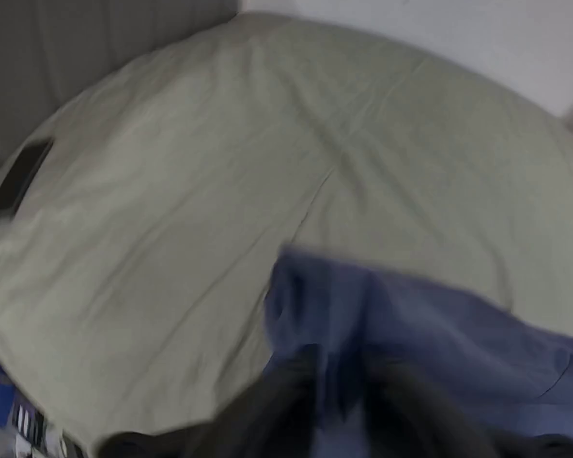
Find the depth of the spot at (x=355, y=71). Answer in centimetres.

52.0 centimetres

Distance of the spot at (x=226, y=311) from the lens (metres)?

0.213 metres

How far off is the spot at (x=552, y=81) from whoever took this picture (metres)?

0.607 metres

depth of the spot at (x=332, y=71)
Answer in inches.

19.9 inches

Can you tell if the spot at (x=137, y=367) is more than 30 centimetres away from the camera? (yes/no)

no

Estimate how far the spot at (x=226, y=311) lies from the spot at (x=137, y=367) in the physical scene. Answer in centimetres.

8.8 centimetres

